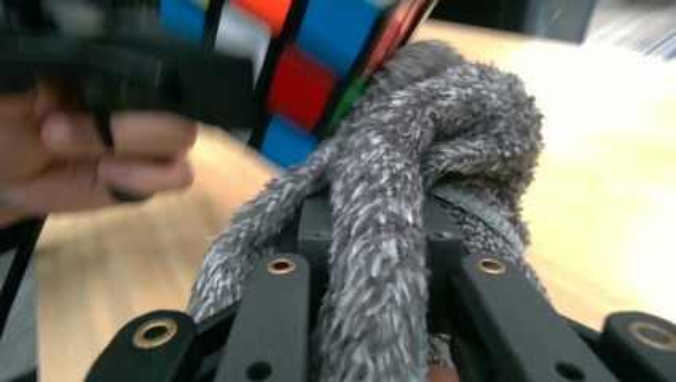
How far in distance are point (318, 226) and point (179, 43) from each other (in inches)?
2.24

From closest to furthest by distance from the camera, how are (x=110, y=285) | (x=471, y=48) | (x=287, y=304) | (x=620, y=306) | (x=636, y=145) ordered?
(x=287, y=304)
(x=620, y=306)
(x=110, y=285)
(x=636, y=145)
(x=471, y=48)

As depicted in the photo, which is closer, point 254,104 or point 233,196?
point 254,104

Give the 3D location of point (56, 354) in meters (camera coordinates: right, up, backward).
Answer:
(-0.159, -0.092, -0.195)

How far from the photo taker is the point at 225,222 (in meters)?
0.266

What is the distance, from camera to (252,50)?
84mm

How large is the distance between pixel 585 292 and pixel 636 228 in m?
0.065

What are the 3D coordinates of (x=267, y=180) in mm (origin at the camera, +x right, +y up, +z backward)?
(-60, 10, -301)

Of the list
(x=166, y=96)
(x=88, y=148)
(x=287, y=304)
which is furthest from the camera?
(x=88, y=148)

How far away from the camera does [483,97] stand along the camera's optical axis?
0.096m

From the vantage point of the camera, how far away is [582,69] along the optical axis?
385 mm

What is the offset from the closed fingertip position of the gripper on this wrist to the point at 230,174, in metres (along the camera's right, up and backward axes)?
(-0.106, 0.025, -0.204)

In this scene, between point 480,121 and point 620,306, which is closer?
point 480,121

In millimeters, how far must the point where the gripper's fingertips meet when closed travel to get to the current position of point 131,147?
118

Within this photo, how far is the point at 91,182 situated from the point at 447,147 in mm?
182

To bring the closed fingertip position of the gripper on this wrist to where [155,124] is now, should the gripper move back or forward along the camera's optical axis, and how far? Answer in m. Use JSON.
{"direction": "forward", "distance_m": 0.051}

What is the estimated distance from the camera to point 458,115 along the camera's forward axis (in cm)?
9.4

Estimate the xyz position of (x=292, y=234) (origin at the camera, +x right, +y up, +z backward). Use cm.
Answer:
(-1.1, -1.1, -9.0)

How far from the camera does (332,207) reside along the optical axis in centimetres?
8.4

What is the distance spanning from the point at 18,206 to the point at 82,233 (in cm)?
11.1

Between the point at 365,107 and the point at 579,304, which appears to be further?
the point at 579,304

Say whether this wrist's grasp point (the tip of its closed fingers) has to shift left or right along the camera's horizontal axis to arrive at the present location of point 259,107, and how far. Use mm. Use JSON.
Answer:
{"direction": "left", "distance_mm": 30}

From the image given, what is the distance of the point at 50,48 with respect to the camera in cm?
8.9

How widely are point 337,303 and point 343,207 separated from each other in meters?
0.021

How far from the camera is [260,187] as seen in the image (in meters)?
0.296

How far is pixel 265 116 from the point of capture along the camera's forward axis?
0.314 ft
